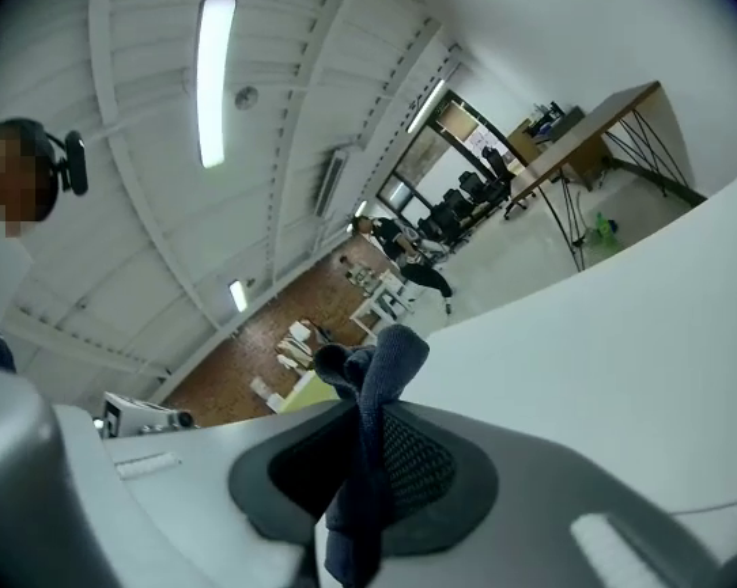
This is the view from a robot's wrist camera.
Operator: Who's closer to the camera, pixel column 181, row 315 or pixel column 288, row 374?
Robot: pixel column 181, row 315
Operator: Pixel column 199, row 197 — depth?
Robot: 1.74 m
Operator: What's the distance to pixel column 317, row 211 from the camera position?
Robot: 3.84 m
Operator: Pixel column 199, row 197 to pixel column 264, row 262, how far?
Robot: 2.45 m
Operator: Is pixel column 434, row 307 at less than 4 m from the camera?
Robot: yes
